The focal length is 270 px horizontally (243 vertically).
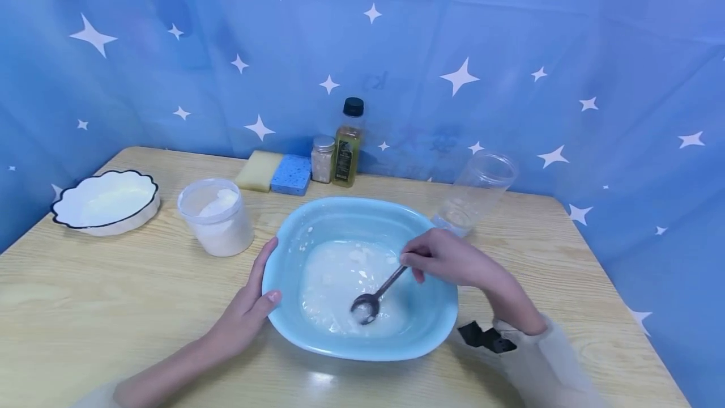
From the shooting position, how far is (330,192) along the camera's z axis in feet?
1.82

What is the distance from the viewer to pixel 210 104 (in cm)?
52.0

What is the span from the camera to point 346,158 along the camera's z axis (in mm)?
511

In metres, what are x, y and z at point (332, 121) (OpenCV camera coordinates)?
(-0.041, -0.171, 0.501)

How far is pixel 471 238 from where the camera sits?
1.708 feet

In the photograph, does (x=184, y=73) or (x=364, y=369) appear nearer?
(x=364, y=369)

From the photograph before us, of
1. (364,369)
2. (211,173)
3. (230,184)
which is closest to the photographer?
(364,369)

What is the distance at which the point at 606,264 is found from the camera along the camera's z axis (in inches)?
21.96

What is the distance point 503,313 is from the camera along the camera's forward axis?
28.5 cm

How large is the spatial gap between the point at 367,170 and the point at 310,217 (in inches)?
9.34

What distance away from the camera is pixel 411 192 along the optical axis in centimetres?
58.9

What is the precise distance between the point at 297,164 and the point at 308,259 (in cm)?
24.7

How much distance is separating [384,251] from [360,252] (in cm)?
4.3

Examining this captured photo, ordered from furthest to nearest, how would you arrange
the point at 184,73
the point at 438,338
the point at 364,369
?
the point at 184,73
the point at 364,369
the point at 438,338

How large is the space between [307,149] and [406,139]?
0.673ft

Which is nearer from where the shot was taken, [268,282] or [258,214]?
[268,282]

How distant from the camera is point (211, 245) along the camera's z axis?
40.7cm

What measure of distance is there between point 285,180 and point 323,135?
123mm

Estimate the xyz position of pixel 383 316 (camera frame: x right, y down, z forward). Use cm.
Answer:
(4.0, 17.7, 38.1)

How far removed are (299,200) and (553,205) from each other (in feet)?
1.88

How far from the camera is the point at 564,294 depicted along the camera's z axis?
45.6 centimetres

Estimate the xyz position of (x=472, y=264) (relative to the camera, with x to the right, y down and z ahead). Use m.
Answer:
(0.126, 0.071, 0.285)
